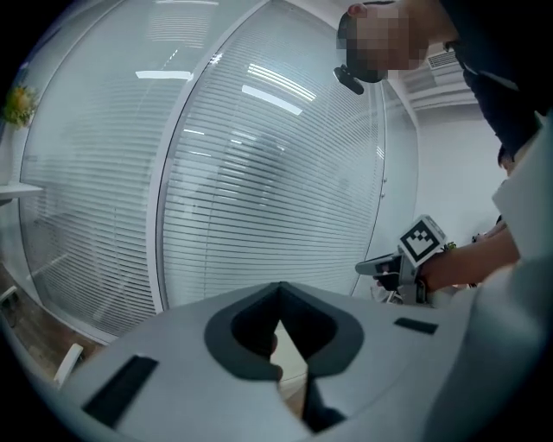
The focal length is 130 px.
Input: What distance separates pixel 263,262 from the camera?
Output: 0.454 m or so.
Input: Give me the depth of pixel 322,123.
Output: Maybe 0.409 m.
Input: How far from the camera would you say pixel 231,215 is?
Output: I'd estimate 0.377 m.
